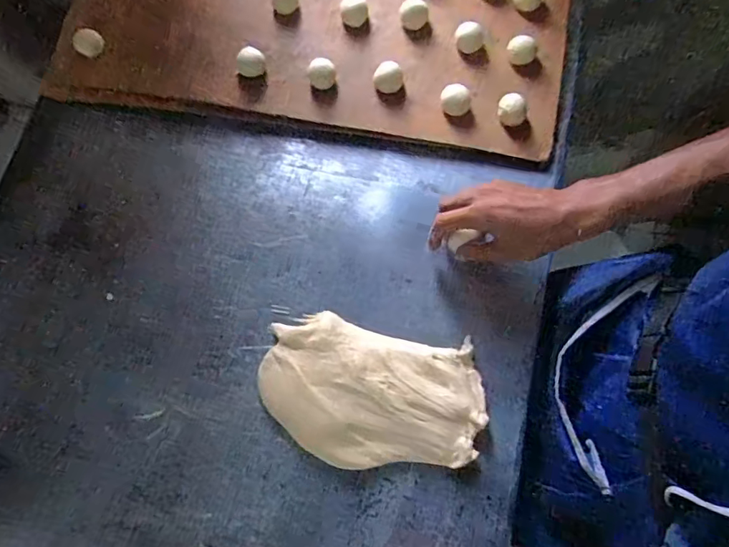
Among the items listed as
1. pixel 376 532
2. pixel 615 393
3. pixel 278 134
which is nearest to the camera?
pixel 615 393

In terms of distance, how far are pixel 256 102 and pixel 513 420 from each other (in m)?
0.46

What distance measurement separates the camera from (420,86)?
1.982 feet

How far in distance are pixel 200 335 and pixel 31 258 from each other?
0.672 feet

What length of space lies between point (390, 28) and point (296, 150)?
201 mm

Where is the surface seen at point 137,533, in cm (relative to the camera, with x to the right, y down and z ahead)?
(-22.0, 25.3, 48.4)

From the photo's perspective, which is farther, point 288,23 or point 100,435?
point 288,23

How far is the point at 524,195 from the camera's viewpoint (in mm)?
469

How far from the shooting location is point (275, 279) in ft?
1.79

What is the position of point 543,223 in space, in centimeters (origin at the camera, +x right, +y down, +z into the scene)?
(16.4, -4.5, 45.4)

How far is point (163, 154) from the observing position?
596 millimetres

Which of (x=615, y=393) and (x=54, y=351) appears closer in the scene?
(x=615, y=393)

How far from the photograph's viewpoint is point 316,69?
58.8cm

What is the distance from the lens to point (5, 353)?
1.732ft

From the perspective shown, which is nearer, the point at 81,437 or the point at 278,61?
the point at 81,437

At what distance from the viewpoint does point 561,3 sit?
2.063 ft

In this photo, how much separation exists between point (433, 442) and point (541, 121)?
1.268ft

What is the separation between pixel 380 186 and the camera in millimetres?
581

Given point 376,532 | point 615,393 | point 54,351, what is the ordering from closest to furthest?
point 615,393, point 376,532, point 54,351

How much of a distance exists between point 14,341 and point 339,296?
34.8 centimetres

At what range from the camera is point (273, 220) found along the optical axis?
56.5 centimetres

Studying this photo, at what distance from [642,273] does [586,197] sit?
90mm

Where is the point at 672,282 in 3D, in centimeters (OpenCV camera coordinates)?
(27.2, 0.8, 44.0)
